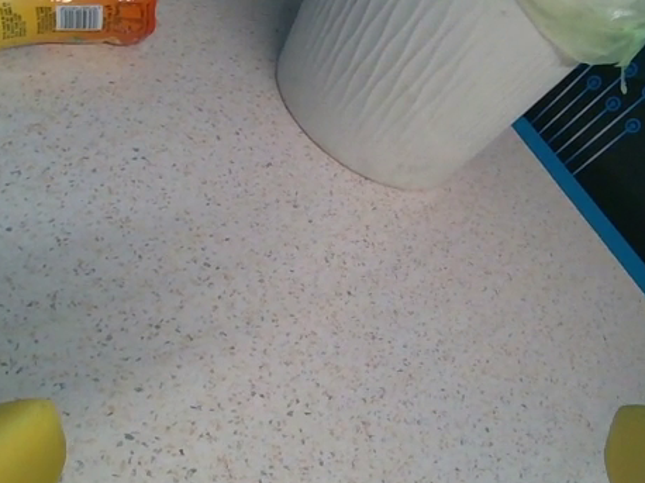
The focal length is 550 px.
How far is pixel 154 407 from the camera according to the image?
30.9 centimetres

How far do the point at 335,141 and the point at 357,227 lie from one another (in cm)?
8.2

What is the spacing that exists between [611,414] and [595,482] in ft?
0.25

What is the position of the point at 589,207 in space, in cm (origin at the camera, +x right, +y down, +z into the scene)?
(34.0, -4.3, 69.2)

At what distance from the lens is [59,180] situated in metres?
0.36

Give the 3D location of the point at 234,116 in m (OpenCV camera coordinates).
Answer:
(-0.077, -0.109, 0.475)

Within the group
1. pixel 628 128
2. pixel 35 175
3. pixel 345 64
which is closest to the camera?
pixel 35 175

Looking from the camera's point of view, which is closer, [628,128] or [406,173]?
[406,173]

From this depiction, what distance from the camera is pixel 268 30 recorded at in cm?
57.4

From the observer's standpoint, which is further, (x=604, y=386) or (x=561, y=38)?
(x=604, y=386)

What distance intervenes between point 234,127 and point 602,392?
405 millimetres

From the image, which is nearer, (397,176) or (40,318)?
(40,318)

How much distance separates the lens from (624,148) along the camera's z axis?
2.230 ft

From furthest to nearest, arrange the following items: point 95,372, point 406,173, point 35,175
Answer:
point 406,173, point 35,175, point 95,372

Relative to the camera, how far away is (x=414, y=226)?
19.83 inches

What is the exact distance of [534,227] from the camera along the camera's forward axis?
1.960 ft

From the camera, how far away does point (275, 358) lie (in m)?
0.36

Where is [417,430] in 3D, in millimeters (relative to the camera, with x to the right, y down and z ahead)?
(66, 130, 381)

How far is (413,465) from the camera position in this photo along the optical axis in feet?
1.20

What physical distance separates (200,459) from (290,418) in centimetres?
6.2

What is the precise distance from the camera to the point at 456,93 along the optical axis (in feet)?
1.38

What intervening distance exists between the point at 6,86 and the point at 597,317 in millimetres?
566

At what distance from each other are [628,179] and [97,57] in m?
0.62
